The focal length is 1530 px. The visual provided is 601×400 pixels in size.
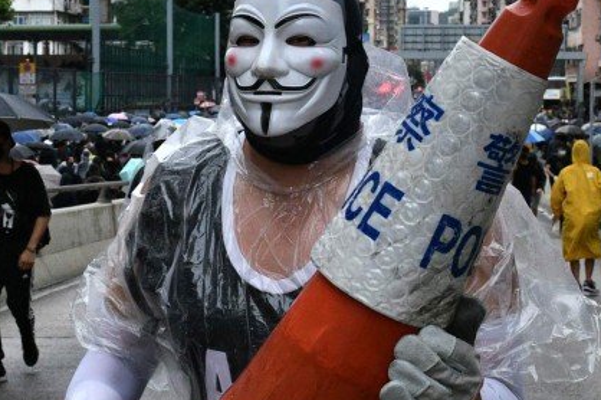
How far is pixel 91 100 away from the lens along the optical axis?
50420 mm

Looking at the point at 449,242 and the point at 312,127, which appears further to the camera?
the point at 312,127

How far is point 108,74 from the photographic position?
178 ft

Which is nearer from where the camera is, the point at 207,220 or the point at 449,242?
the point at 449,242

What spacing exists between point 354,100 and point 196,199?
0.36 meters

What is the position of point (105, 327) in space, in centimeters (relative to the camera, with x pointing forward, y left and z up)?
(300, 38, -25)

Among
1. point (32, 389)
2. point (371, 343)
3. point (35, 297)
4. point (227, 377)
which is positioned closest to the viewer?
point (371, 343)

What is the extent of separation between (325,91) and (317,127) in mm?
69

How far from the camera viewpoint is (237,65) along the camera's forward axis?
286cm

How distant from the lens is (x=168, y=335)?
300cm

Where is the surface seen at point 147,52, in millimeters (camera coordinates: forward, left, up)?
(70966, 7101, 6837)

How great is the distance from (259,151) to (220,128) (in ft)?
1.43

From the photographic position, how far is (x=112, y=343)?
2.99m

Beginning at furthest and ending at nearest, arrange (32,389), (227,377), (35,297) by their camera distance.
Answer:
(35,297) > (32,389) > (227,377)

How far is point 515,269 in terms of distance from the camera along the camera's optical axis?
280 cm

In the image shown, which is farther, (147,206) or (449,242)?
(147,206)

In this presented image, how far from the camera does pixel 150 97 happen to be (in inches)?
2570

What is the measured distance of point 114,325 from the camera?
3.00 metres

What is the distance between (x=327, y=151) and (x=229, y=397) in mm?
963

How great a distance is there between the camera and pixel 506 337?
2705 millimetres

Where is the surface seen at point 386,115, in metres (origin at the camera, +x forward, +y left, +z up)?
(3.31, -0.18, 0.18)

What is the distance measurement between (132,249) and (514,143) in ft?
3.89

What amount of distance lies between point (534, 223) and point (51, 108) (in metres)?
41.2
